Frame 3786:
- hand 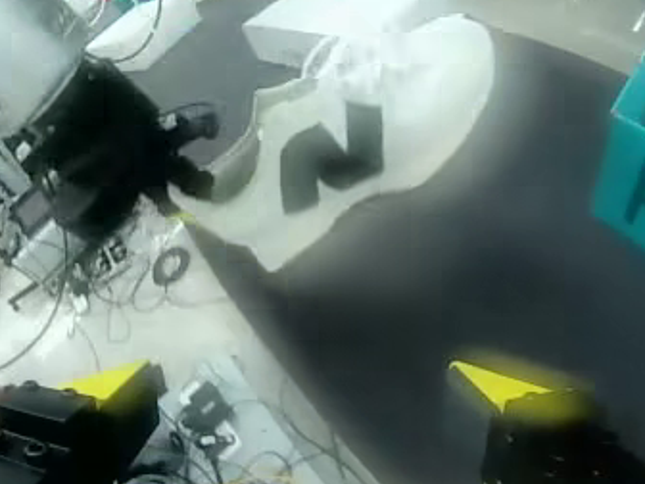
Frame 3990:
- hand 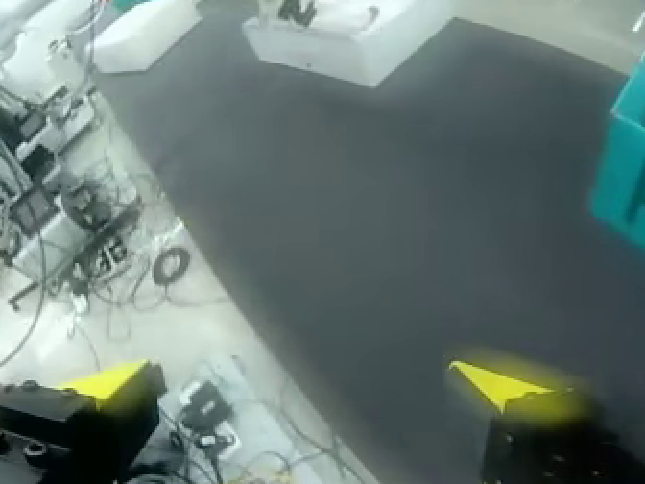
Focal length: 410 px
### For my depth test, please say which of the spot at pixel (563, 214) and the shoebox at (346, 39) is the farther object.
The shoebox at (346, 39)

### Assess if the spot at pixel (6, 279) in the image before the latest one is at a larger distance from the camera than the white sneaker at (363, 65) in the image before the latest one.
Yep

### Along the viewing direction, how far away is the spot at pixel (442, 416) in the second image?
37.3 cm

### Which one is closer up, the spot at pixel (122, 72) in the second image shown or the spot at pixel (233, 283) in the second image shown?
The spot at pixel (233, 283) in the second image shown

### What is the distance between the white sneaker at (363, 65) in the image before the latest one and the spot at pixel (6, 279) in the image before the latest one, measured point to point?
294.0 cm

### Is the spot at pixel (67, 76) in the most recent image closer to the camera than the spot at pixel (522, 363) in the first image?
Nope

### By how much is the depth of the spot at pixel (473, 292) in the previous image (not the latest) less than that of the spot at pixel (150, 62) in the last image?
75.3 cm

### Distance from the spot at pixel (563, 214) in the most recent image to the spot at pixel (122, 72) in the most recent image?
145.7 cm

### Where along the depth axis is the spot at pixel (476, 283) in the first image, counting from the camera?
43.9 cm

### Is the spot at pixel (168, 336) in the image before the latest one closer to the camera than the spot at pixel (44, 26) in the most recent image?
Yep

